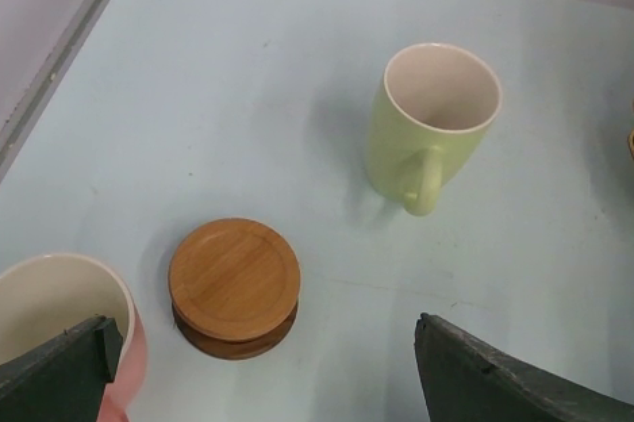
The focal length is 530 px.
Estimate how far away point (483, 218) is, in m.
0.43
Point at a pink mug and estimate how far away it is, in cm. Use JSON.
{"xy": [49, 292], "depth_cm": 29.6}
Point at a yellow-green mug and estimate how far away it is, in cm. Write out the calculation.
Pixel: (435, 108)
Edges: (378, 190), (466, 51)
Span in pixels = √((466 - 378)² + (190 - 51)²) = 165 px
True span ≈ 11.6 cm
Depth = focal length · true span / span in pixels = 530 · 11.6 / 165 = 37.3 cm
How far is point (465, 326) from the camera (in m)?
0.39
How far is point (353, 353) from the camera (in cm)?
37.2
